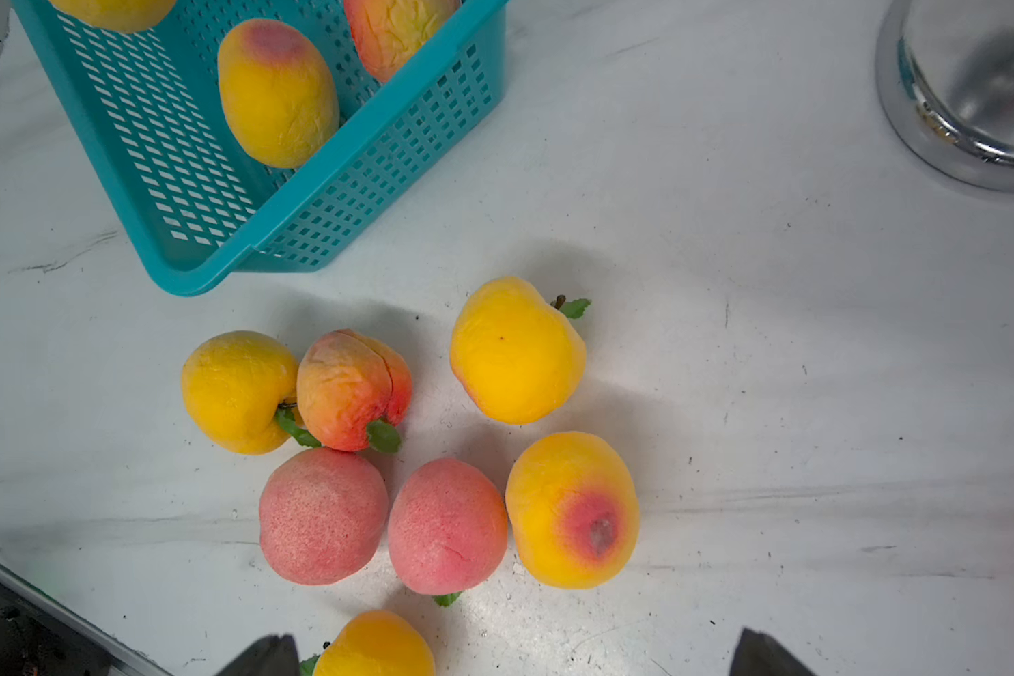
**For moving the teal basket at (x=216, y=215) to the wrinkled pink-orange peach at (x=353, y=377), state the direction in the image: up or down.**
down

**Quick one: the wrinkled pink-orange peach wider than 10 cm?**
no

